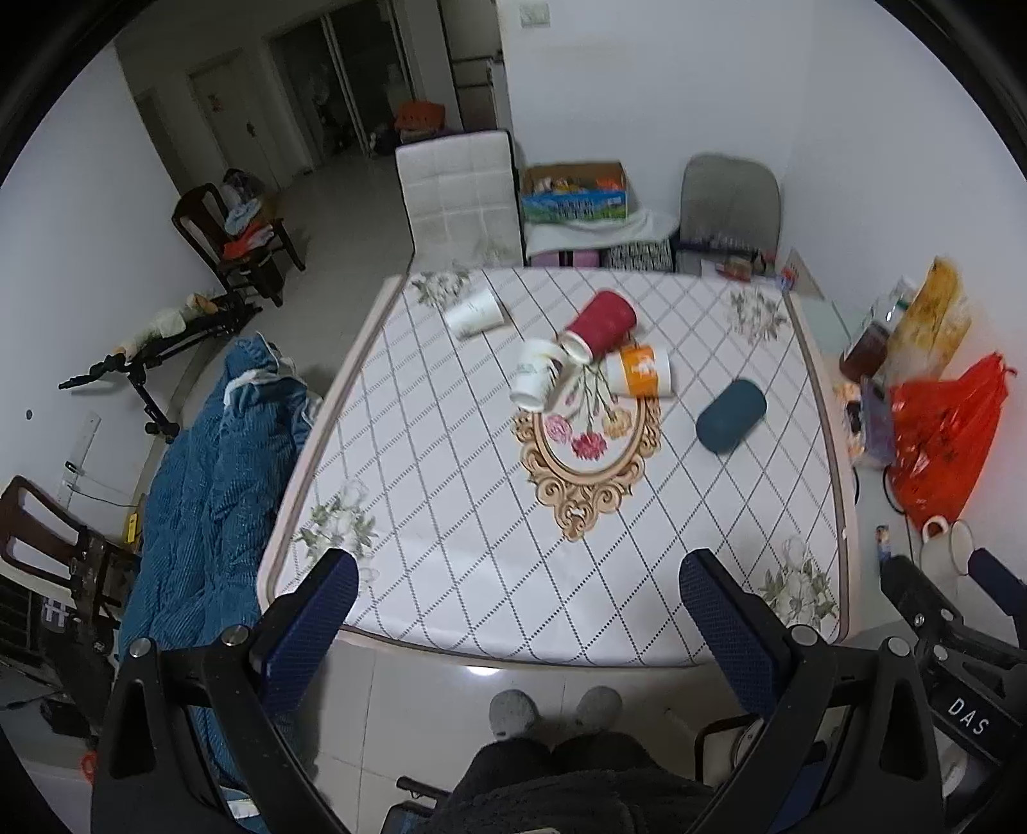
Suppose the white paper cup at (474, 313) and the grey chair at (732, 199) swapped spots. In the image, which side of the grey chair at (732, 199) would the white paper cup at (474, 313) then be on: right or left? right
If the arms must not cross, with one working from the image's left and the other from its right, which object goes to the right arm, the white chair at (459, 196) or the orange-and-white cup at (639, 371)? the orange-and-white cup
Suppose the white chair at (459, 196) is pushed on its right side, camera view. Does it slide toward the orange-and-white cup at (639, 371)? no
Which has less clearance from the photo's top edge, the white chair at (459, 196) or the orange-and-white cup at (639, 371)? the white chair
